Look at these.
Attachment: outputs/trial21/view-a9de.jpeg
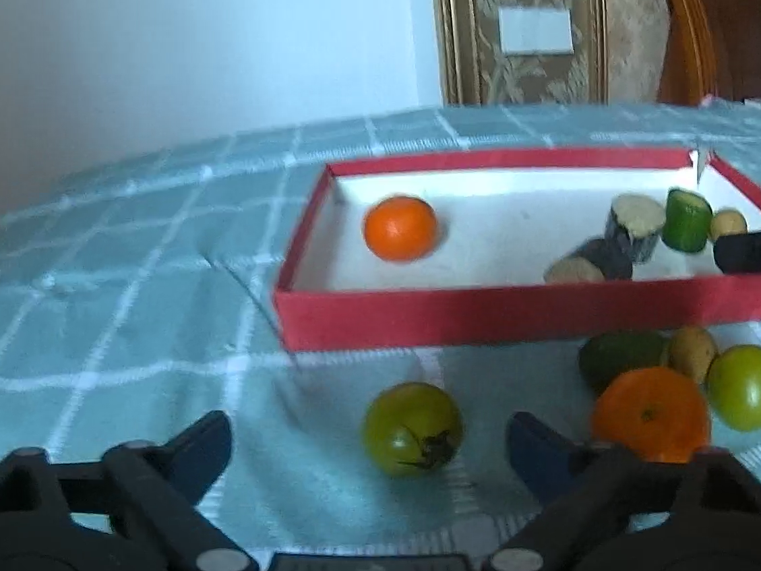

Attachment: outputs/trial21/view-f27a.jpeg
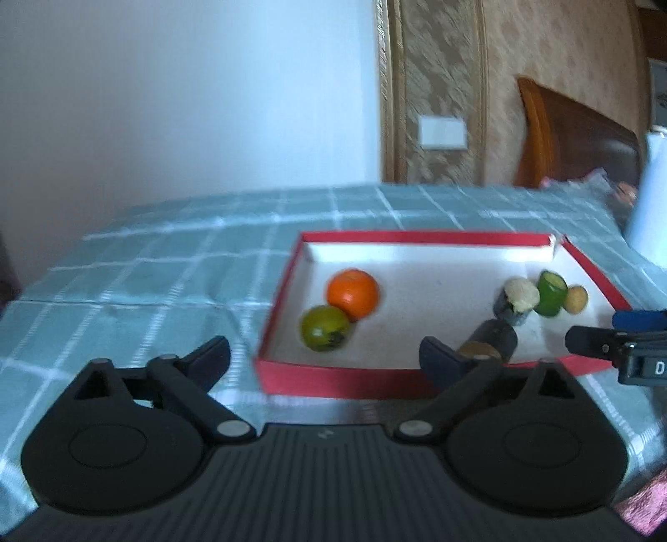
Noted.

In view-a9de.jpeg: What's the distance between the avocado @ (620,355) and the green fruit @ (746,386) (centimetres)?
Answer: About 5.5 cm
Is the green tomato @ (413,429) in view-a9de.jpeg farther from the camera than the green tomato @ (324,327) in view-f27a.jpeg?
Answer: No
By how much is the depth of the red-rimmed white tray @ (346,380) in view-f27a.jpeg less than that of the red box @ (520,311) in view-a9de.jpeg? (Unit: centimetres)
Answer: 4.2 cm
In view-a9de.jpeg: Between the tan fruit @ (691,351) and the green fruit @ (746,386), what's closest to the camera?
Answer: The green fruit
